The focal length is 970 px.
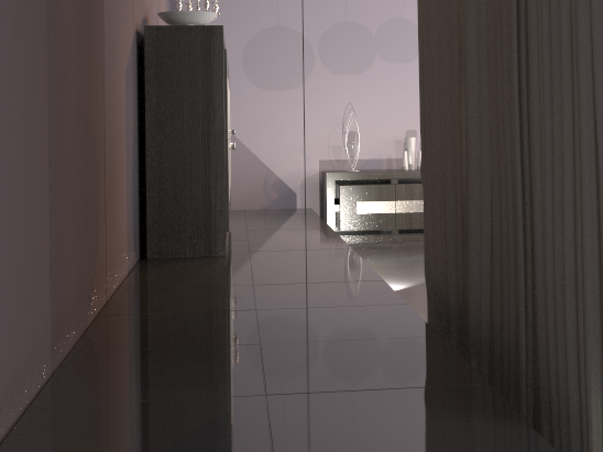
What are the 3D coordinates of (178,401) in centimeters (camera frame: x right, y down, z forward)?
(-26, 37, 215)

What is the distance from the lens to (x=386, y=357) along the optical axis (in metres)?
2.50

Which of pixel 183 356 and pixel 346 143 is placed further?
pixel 346 143

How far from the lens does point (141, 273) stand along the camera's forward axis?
4108mm

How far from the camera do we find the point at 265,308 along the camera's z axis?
323 cm

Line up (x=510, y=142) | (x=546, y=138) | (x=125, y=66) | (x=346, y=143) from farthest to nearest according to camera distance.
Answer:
(x=346, y=143), (x=125, y=66), (x=510, y=142), (x=546, y=138)

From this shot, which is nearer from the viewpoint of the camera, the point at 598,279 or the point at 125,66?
the point at 598,279

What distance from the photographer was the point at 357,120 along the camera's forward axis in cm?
793

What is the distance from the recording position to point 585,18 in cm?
190

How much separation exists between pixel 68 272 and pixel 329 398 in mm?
903

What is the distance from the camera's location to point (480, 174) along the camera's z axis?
289 centimetres

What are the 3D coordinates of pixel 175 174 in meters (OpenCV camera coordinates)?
(-0.58, -0.24, 4.55)

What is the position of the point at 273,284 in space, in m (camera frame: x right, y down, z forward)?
(-0.10, 0.22, 3.73)

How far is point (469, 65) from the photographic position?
288 centimetres

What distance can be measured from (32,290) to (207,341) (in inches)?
25.9

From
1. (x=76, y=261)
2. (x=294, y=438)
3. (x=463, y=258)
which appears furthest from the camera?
(x=463, y=258)

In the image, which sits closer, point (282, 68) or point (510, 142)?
point (510, 142)

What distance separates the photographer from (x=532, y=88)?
227 centimetres

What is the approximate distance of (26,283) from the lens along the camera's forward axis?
7.07 ft

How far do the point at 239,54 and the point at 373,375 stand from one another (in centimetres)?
580

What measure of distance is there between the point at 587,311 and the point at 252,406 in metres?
0.72

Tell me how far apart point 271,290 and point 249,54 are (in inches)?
179

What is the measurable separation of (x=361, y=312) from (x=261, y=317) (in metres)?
0.31
